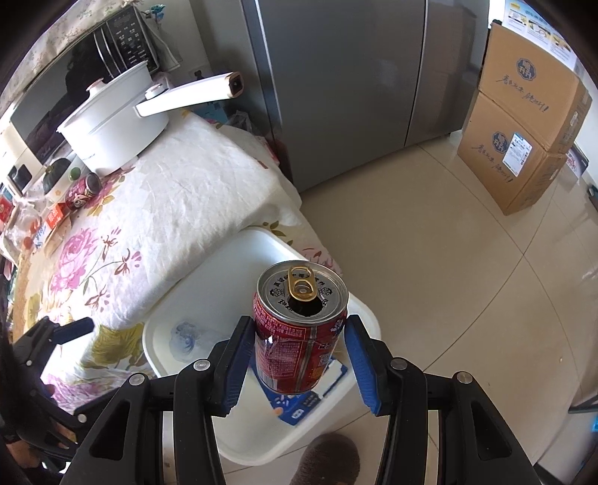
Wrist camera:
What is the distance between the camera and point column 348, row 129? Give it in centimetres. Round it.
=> approx. 47 cm
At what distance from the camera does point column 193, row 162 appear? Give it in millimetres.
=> approx. 292 mm
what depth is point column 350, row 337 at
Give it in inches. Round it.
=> approx. 4 in
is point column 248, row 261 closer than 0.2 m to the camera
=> no
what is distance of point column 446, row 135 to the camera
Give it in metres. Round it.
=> approx. 0.72 m
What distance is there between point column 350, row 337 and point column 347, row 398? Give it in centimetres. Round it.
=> approx. 39 cm
